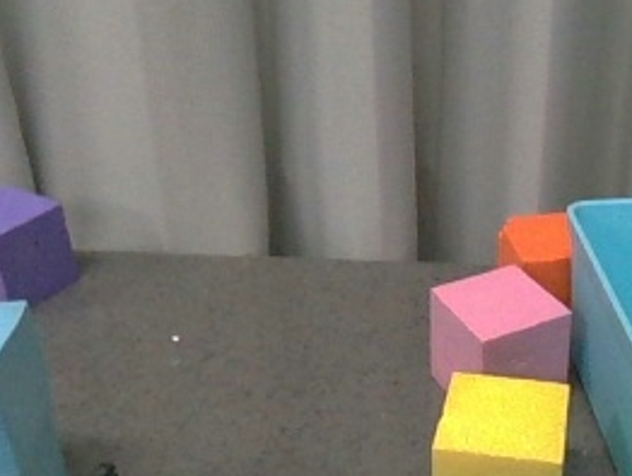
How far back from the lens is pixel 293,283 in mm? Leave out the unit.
683
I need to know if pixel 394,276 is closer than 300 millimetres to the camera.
No
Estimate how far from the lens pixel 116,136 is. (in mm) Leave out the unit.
709
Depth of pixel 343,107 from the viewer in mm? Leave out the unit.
665
